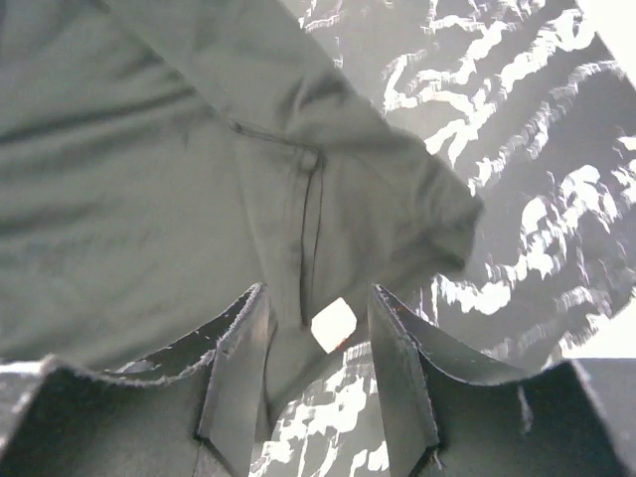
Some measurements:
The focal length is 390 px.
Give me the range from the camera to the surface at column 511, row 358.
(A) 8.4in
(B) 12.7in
(B)
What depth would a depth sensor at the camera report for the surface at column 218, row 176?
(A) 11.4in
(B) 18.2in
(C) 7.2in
(A)
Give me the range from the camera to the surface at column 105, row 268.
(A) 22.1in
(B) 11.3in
(B)
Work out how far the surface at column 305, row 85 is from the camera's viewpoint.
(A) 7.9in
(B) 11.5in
(B)
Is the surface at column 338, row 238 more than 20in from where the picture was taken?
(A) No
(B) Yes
(A)
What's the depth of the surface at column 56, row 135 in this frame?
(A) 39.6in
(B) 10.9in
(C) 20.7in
(B)
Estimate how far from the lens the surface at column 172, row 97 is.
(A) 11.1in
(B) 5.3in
(A)
